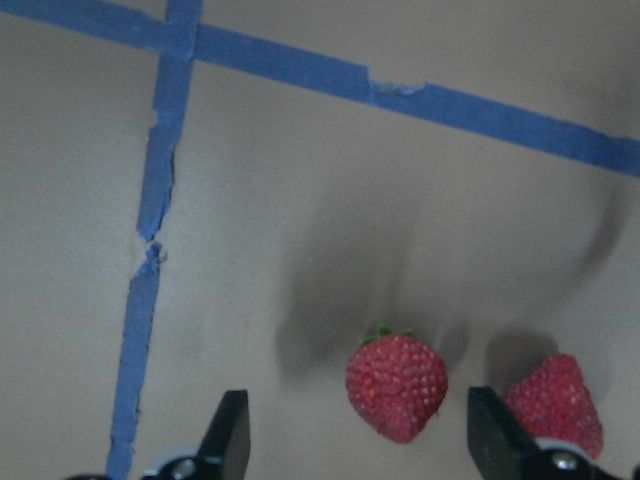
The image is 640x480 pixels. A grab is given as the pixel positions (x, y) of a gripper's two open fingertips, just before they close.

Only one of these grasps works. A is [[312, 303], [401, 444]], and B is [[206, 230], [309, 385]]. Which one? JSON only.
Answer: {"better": "A", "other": "misses"}

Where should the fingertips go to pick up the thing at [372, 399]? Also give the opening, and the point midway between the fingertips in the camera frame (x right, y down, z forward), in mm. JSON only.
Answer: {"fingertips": [[300, 313], [481, 416]], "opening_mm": 71, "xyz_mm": [24, 41, 151]}

